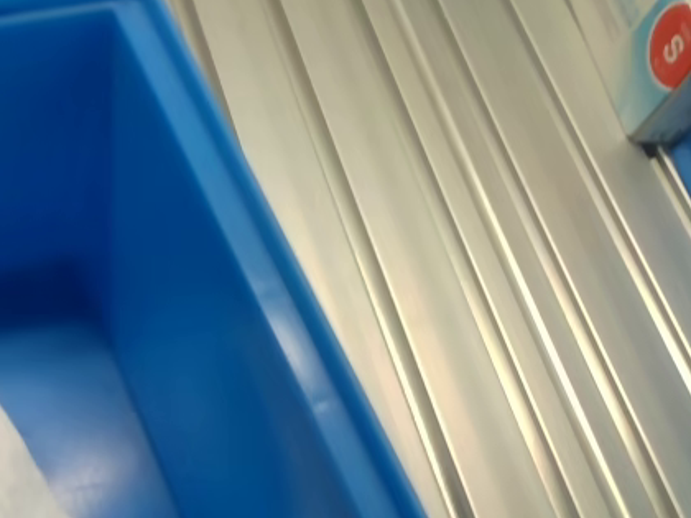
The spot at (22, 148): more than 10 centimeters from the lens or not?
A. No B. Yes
B.
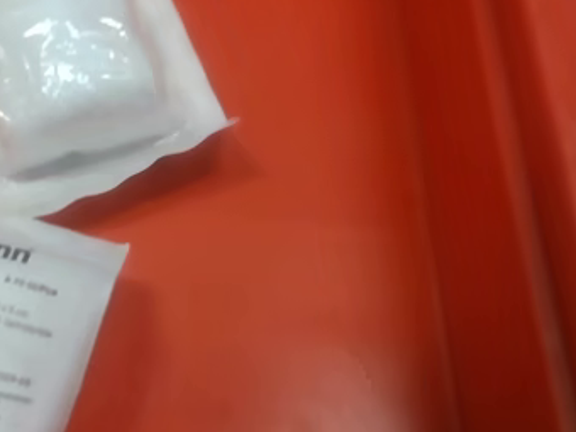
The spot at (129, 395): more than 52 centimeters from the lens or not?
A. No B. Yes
A.
